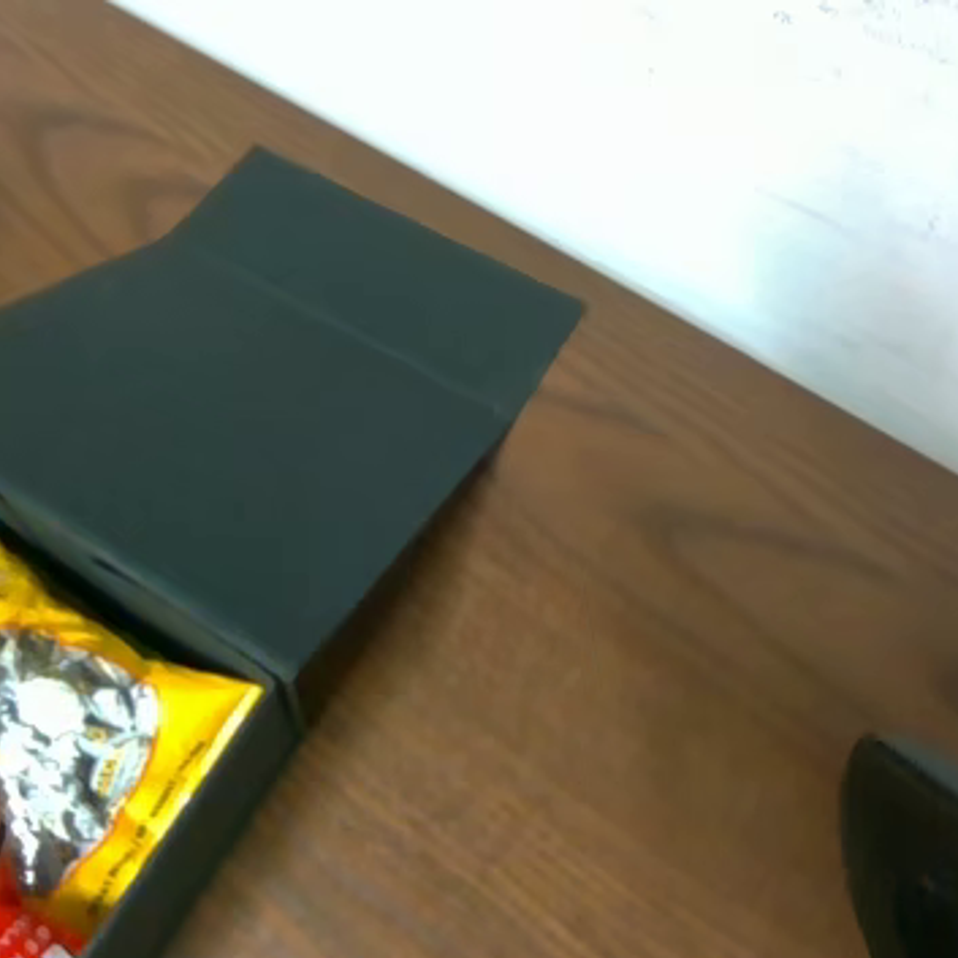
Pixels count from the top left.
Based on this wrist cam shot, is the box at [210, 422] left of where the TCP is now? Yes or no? yes
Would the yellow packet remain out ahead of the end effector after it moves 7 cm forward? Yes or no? yes
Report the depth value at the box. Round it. 35 cm
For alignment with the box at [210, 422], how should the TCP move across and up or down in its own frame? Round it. left 8 cm / down 5 cm
